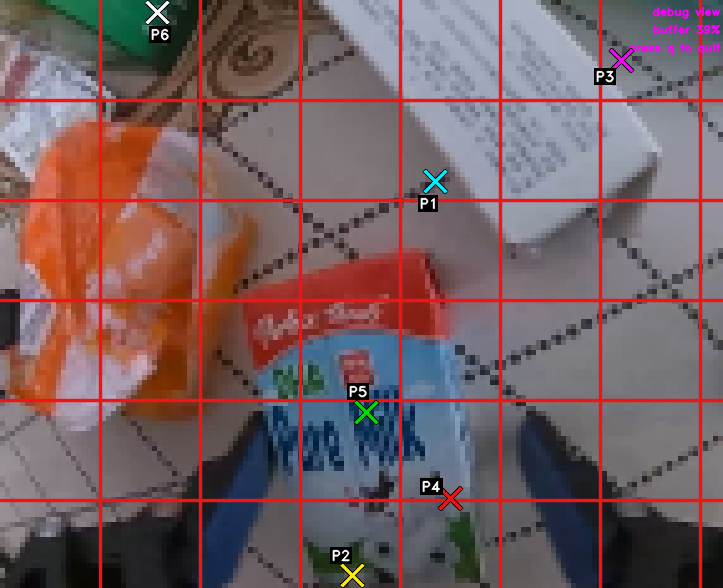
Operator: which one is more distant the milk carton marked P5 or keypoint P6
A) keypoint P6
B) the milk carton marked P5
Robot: A
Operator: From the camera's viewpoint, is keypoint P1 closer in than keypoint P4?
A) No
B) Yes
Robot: A
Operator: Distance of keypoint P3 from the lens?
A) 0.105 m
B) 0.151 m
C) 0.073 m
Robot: A
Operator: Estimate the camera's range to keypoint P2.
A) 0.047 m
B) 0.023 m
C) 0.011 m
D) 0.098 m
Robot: D
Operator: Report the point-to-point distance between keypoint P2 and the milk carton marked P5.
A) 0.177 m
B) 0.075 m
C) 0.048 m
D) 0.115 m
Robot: C
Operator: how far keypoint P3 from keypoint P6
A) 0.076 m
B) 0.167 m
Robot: B
